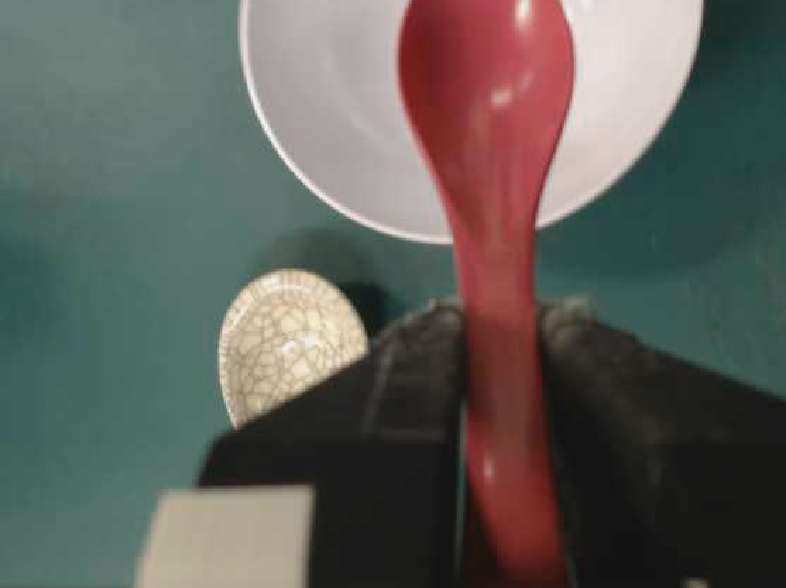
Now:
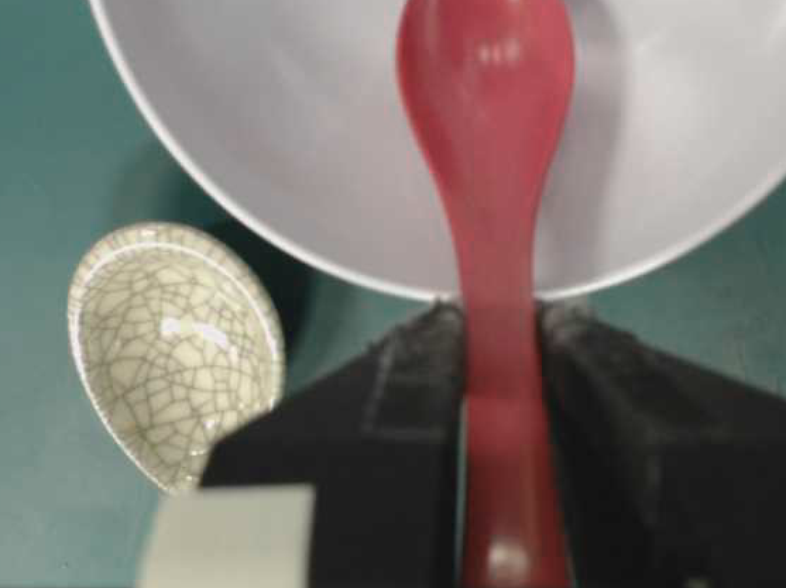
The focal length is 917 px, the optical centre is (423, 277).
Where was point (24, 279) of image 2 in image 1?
[185, 355]
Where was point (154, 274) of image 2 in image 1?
[279, 322]
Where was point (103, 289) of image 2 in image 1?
[244, 330]
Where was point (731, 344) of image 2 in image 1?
[709, 329]
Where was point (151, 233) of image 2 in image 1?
[278, 277]
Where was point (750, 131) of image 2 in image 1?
[649, 109]
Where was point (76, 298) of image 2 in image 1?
[225, 334]
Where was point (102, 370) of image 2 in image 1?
[240, 397]
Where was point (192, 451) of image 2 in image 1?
hidden
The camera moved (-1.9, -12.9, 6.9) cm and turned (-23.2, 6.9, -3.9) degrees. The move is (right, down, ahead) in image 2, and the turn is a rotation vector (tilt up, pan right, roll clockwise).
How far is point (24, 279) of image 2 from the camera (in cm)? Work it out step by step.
Match in image 1: (185, 355)
Lens distortion: small
Corrected for the turn = (185, 355) rotated by (23.2, -6.9, 3.9) degrees = (53, -55)
Disparity in y = -55 - 279 = -334 px
Pixels from centre = -55 - 277 = -332 px
Depth = (focal length * move down - pixels from centre * move ahead) / disparity = (917 * (-12.9) - (-332) * 6.9) / (-334) = (-11829.3 - (-2290.8)) / (-334) = -9538.5 / (-334) = 28.6 cm
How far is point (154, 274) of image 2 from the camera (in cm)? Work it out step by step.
Match in image 1: (279, 322)
Lens distortion: small
Corrected for the turn = (279, 322) rotated by (23.2, -6.9, 3.9) degrees = (158, -84)
Disparity in y = -84 - 274 = -358 px
Pixels from centre = -84 - 277 = -361 px
Depth = (focal length * move down - pixels from centre * move ahead) / disparity = (917 * (-12.9) - (-361) * 6.9) / (-358) = (-11829.3 - (-2490.9)) / (-358) = -9338.4 / (-358) = 26.1 cm
